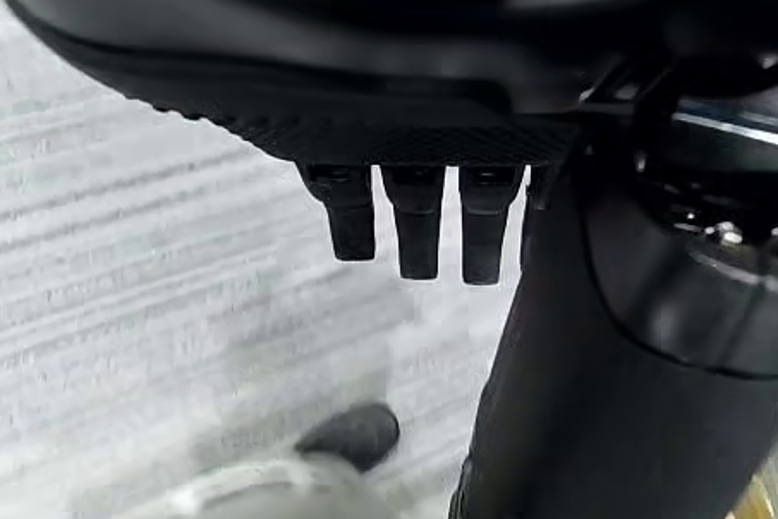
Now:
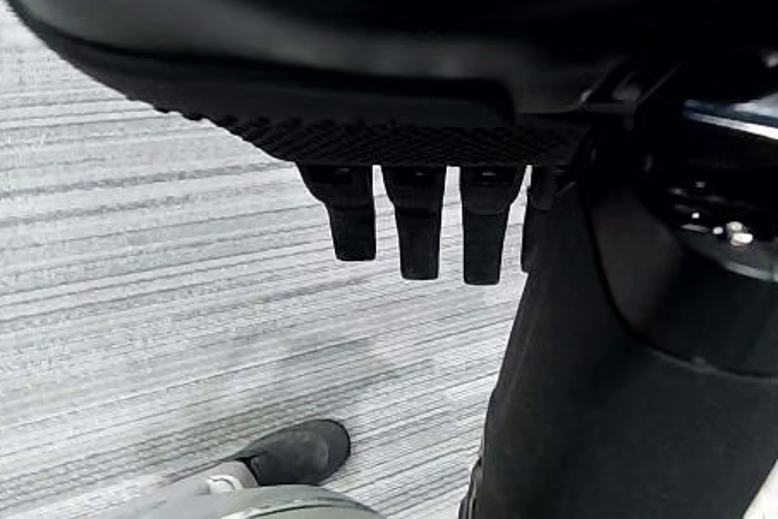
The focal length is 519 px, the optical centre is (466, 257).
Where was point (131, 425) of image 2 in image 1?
[186, 431]
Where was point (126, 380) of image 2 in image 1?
[174, 388]
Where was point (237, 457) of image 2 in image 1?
[294, 448]
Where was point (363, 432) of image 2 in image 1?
[409, 412]
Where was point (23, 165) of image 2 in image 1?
[30, 178]
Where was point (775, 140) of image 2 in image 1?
moved
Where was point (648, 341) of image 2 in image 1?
on the gripper
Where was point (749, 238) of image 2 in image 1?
on the gripper
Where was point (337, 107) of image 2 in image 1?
on the gripper
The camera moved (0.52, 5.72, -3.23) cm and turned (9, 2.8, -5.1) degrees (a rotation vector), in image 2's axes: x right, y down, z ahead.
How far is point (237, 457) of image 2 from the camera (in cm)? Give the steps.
Match in image 1: (294, 448)
Lens distortion: small
With the camera's turn undone = (294, 448) rotated by (-9, -2.8, 5.1) degrees = (230, 533)
Parallax in y = 533 - 457 = 76 px
Pixels from centre = 533 - 257 = 276 px
Depth = (focal length × move down - pixels from centre × move ahead) / parallax = (519 × 5.72 - 276 × (-3.23)) / 76 = (2968.68 - (-891.48)) / 76 = 3860.16 / 76 = 50.8 cm
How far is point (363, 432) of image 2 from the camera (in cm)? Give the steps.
Match in image 1: (409, 412)
Lens distortion: small
With the camera's turn undone = (409, 412) rotated by (-9, -2.8, 5.1) degrees = (360, 500)
Parallax in y = 500 - 432 = 68 px
Pixels from centre = 500 - 257 = 243 px
Depth = (focal length × move down - pixels from centre × move ahead) / parallax = (519 × 5.72 - 243 × (-3.23)) / 68 = (2968.68 - (-784.89)) / 68 = 3753.57 / 68 = 55.2 cm
